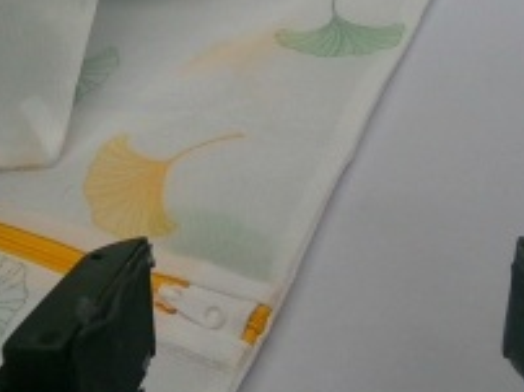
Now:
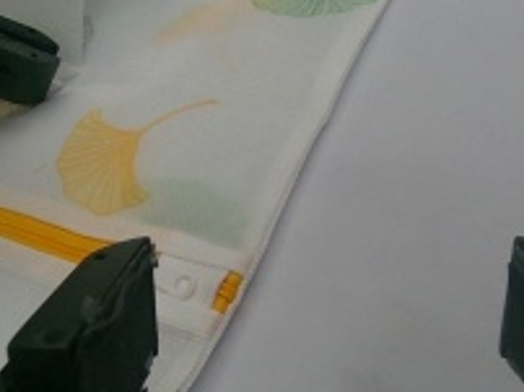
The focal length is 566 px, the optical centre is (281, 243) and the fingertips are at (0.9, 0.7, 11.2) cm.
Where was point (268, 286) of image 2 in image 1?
[296, 320]
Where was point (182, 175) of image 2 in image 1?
[210, 206]
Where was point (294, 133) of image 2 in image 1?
[319, 169]
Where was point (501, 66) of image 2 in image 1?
[519, 108]
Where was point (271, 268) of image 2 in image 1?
[298, 302]
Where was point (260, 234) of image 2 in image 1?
[287, 267]
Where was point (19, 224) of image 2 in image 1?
[47, 249]
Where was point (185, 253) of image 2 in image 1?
[214, 284]
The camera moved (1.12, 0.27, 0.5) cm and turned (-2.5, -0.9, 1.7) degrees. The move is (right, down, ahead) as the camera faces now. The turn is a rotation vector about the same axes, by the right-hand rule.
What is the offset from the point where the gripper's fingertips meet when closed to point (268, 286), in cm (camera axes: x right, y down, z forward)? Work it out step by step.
In image 1: (296, 320)
Lens distortion: small
Without the rotation = (296, 320) rotated by (2.5, 0.9, -1.7) degrees = (307, 294)
Shift in x = 307 - 268 = 39 px
Pixels from centre = 307 - 281 = 26 px
Depth = (focal length * move right - pixels from centre * move ahead) / shift = (566 * 1.12 - 26 * 0.5) / 39 = (633.92 - 13) / 39 = 620.92 / 39 = 15.9 cm
Right of the camera = (x - centre x) * depth / focal length = (268 - 281) * 15.9 / 566 = -0.4 cm
Down from the camera = (y - centre y) * depth / focal length = (286 - 243) * 15.9 / 566 = 1.2 cm
From the fingertips = (right, down, depth) - fingertips = (-0.4, 1.2, 15.9) - (0.9, 0.7, 11.2) = (-1.3, 0.5, 4.7) cm
Between the fingers? no
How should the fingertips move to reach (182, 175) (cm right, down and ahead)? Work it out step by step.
In image 1: (210, 206)
Lens distortion: small
Without the rotation = (210, 206) rotated by (2.5, 0.9, -1.7) degrees = (217, 183)
Shift in x = 217 - 182 = 35 px
Pixels from centre = 217 - 281 = -64 px
Depth = (focal length * move right - pixels from centre * move ahead) / shift = (566 * 1.12 - (-64) * 0.5) / 35 = (633.92 - (-32)) / 35 = 665.92 / 35 = 19.0 cm
Right of the camera = (x - centre x) * depth / focal length = (182 - 281) * 19.0 / 566 = -3.3 cm
Down from the camera = (y - centre y) * depth / focal length = (175 - 243) * 19.0 / 566 = -2.3 cm
From the fingertips = (right, down, depth) - fingertips = (-3.3, -2.3, 19.0) - (0.9, 0.7, 11.2) = (-4.2, -3.0, 7.8) cm
Between the fingers? no
